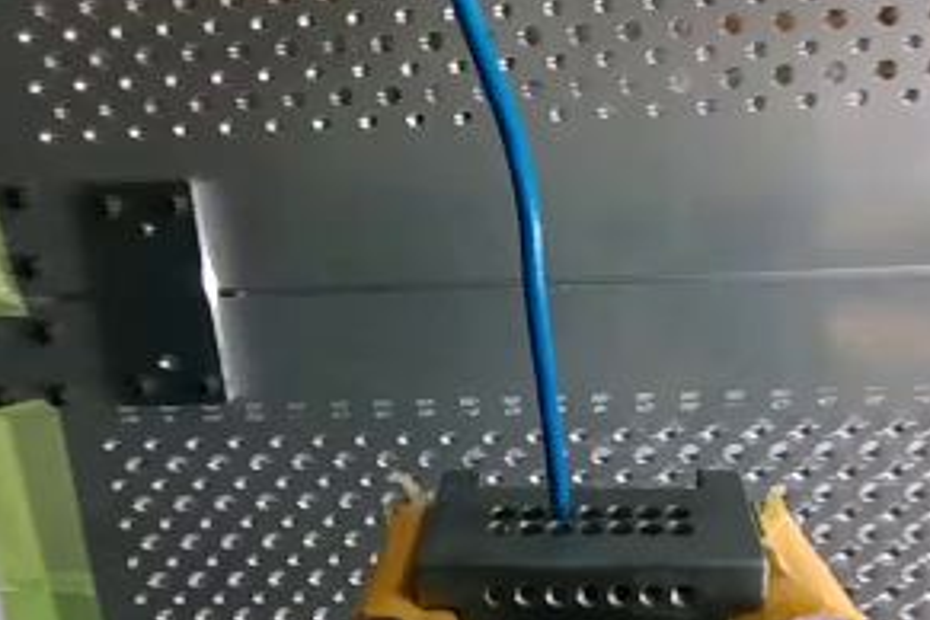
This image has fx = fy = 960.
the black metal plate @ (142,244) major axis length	9.9 cm
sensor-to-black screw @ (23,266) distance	43.0 cm
